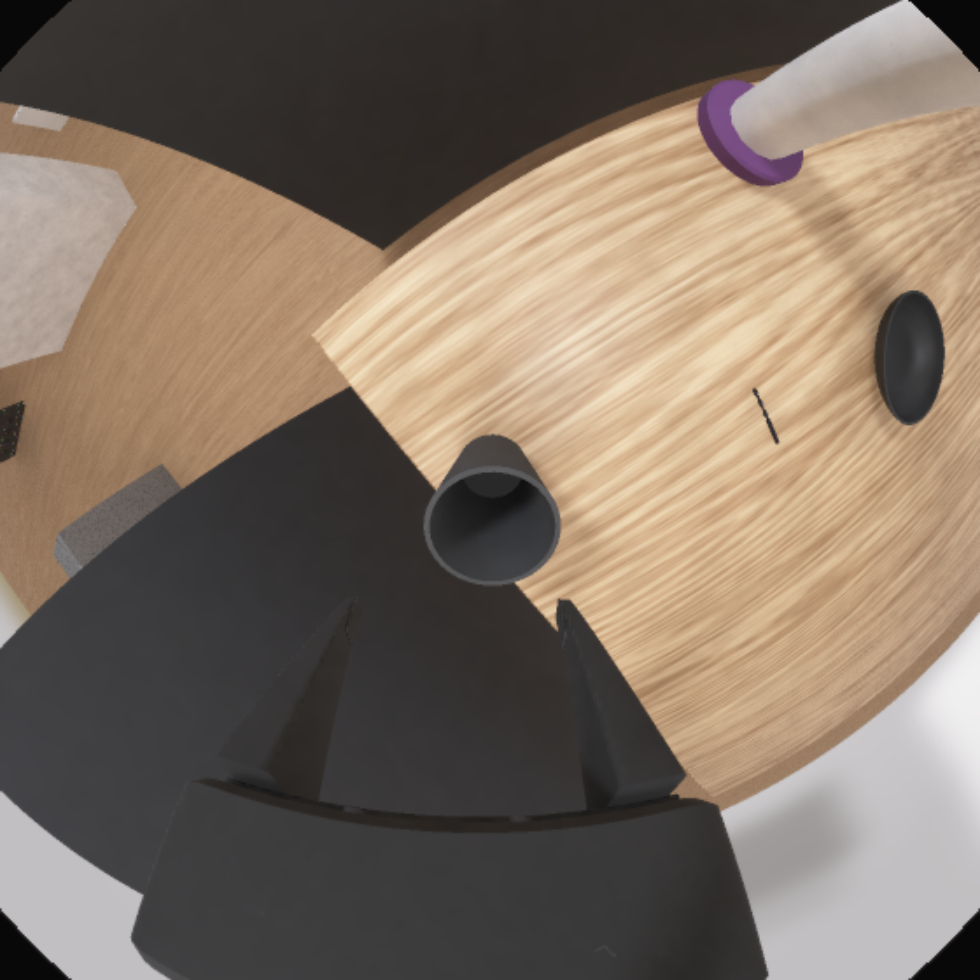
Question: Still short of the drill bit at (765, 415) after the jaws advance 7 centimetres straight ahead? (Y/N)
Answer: Y

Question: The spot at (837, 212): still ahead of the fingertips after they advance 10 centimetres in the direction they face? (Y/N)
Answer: Y

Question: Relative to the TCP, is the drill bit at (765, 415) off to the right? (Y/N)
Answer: Y

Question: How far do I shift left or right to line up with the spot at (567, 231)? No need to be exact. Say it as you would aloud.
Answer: seven centimetres right

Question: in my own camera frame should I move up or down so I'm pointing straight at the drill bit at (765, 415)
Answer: up

